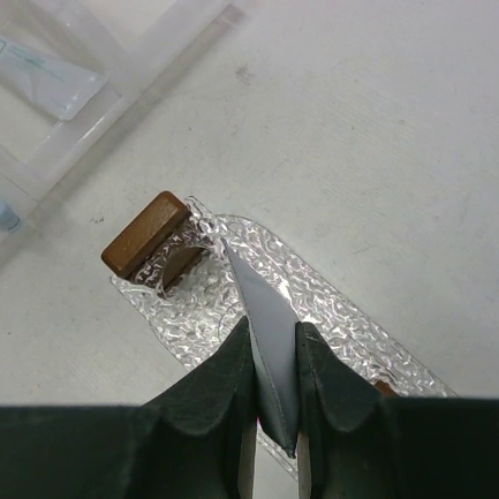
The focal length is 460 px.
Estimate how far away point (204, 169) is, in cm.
37.2
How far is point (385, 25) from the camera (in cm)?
38.7
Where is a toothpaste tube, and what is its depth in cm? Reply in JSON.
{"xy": [55, 85], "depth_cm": 35.0}
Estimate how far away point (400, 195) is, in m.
0.350
